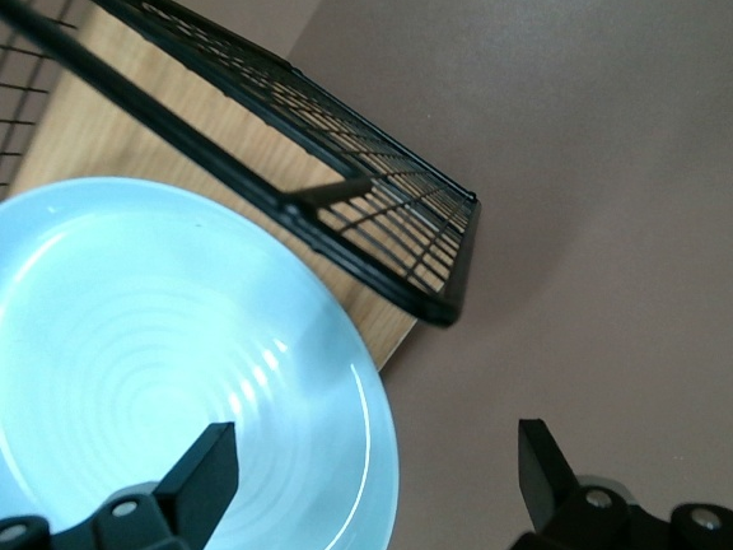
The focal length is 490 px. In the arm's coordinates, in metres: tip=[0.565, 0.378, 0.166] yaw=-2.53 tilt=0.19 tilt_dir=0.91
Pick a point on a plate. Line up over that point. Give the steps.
Plate: at (157, 316)
Spot straight below the gripper: (378, 430)
Offset right in the image ≈ -0.081 m
Offset up in the image ≈ 0.035 m
Image right, in the arm's axes = (cos(yaw), sin(yaw)) = (cos(-2.53), sin(-2.53)) = (-0.819, -0.574)
Image up, in the arm's axes = (-sin(yaw), cos(yaw)) = (0.574, -0.819)
Move = offset right · image right + offset up · image up = -0.081 · (-0.819, -0.574) + 0.035 · (0.574, -0.819) = (0.086, 0.018) m
Target = tip + move = (0.565, 0.378) + (0.086, 0.018) = (0.651, 0.396) m
Distance to move = √(0.086² + 0.018²) = 0.088 m
Lined up already (within 0.02 m)? 0.088 ≥ 0.02, so no
